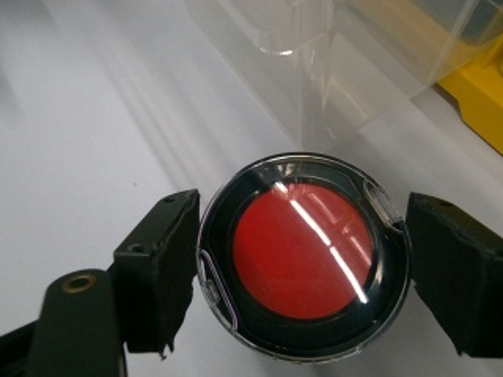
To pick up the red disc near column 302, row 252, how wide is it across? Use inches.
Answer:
1.4 in.
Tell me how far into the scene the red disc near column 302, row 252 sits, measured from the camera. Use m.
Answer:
0.086 m.
